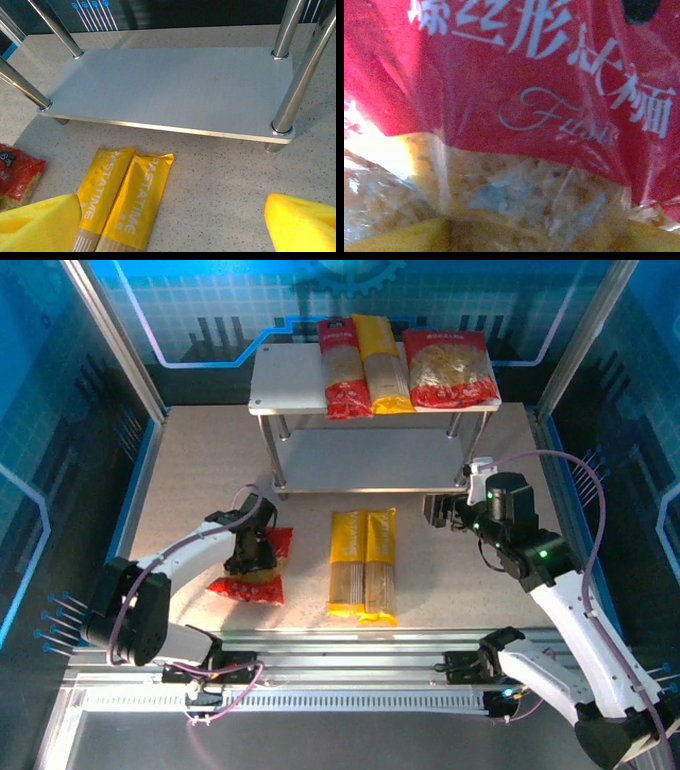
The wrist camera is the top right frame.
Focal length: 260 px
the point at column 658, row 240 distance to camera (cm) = 6.8
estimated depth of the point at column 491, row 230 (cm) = 7.6
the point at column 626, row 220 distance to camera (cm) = 7.6
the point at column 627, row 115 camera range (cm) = 6.7
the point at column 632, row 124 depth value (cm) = 6.8
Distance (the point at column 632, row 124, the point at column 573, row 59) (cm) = 2.4
